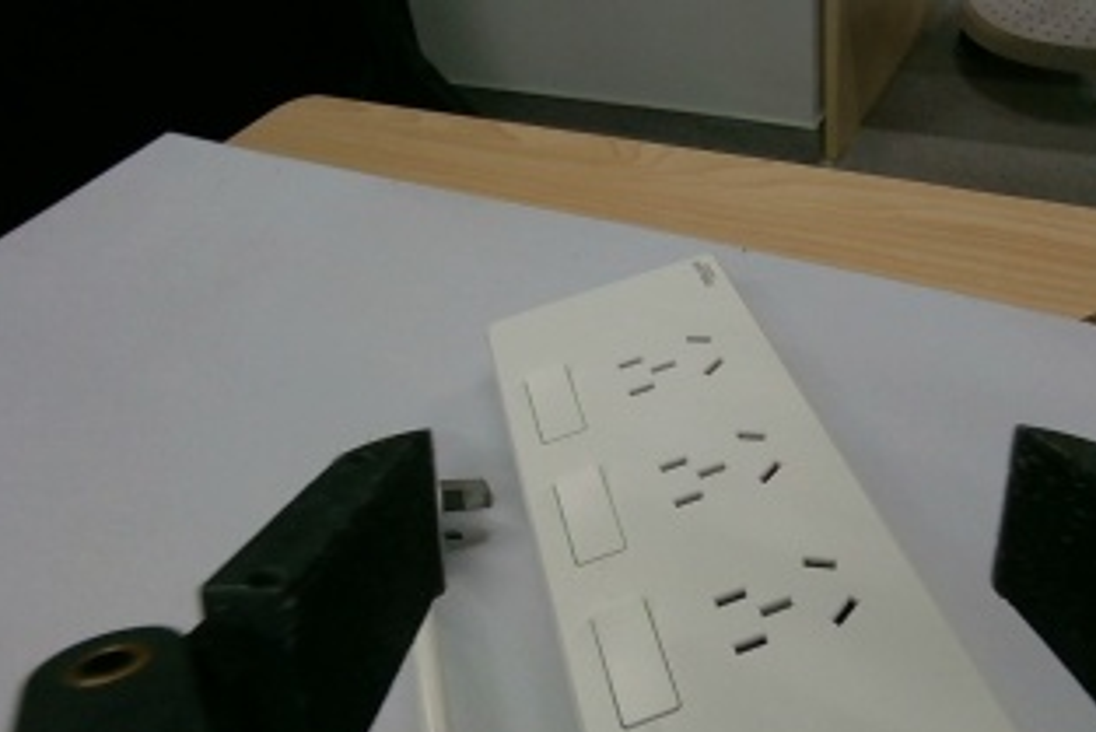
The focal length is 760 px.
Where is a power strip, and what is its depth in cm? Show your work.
Pixel: (737, 541)
Edge pixels: (579, 713), (881, 522)
Apparent size = sqrt((881 - 579)^2 + (713 - 522)^2) = 357 px
True size ≈ 8.5 cm
Distance from the camera = focal length * true size / apparent size = 760 * 8.5 / 357 = 18.1 cm
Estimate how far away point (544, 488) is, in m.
0.213
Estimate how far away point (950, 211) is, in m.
0.341
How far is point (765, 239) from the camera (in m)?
0.348
